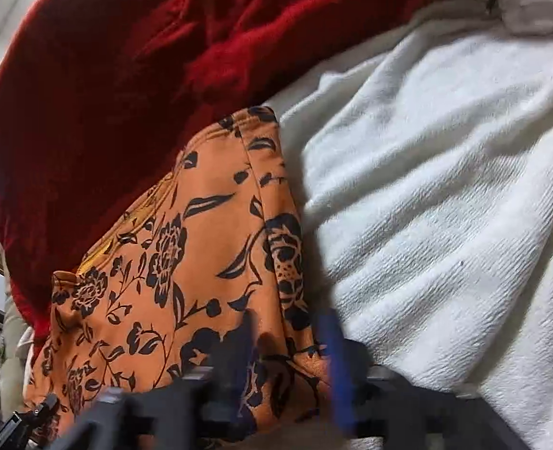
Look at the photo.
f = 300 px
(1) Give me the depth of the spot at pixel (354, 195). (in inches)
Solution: 7.1 in
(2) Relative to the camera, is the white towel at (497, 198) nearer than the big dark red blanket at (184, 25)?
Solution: yes
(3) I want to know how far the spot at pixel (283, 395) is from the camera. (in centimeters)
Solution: 11.4 cm
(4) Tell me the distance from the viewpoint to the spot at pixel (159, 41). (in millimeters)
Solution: 313 mm
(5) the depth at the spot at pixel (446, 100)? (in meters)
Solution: 0.172 m
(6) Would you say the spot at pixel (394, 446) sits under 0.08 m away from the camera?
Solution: yes
